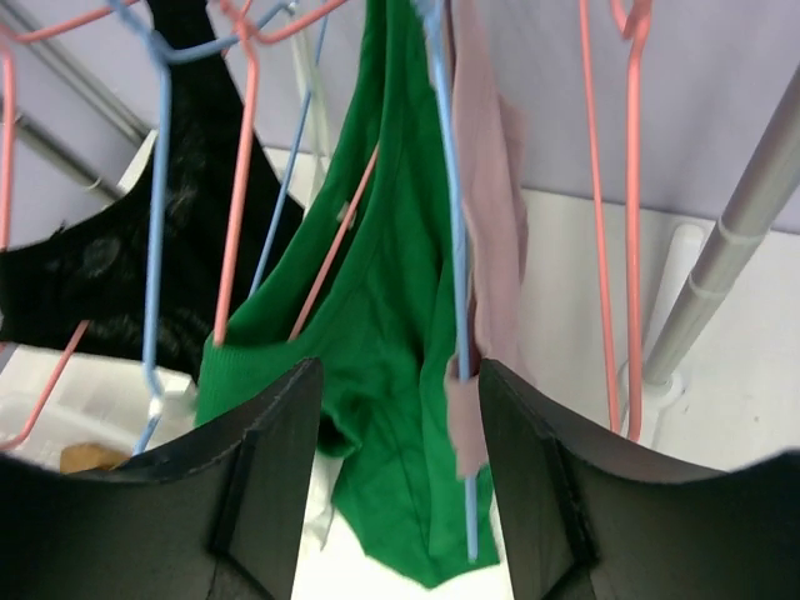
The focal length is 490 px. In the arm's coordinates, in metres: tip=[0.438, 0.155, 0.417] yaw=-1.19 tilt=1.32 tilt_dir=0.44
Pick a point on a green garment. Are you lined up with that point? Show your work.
Green garment: pixel (379, 330)
Going straight down, the gripper lands at: (439, 418)
Offset right in the picture ≈ -0.062 m
Offset up in the picture ≈ 0.094 m
Picture right, in the arm's axes = (cos(yaw), sin(yaw)) = (cos(-1.19), sin(-1.19)) = (0.372, -0.928)
Picture up, in the arm's axes = (-sin(yaw), cos(yaw)) = (0.928, 0.372)
Move = offset right × picture right + offset up × picture up = -0.062 × (0.372, -0.928) + 0.094 × (0.928, 0.372) = (0.064, 0.093) m
New position = tip + move = (0.438, 0.155) + (0.064, 0.093) = (0.502, 0.248) m
Length of the move = √(0.064² + 0.093²) = 0.113 m
Lined up (within 0.02 m)? 0.113 ≥ 0.02, so no
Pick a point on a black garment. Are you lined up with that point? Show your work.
Black garment: pixel (79, 275)
Going straight down, the gripper lands at: (439, 418)
Offset right in the picture ≈ -0.224 m
Offset up in the picture ≈ 0.102 m
Picture right, in the arm's axes = (cos(yaw), sin(yaw)) = (cos(-1.19), sin(-1.19)) = (0.372, -0.928)
Picture up, in the arm's axes = (-sin(yaw), cos(yaw)) = (0.928, 0.372)
Move = offset right × picture right + offset up × picture up = -0.224 × (0.372, -0.928) + 0.102 × (0.928, 0.372) = (0.011, 0.246) m
New position = tip + move = (0.438, 0.155) + (0.011, 0.246) = (0.449, 0.401) m
Length of the move = √(0.011² + 0.246²) = 0.246 m
Lined up (within 0.02 m)? 0.246 ≥ 0.02, so no
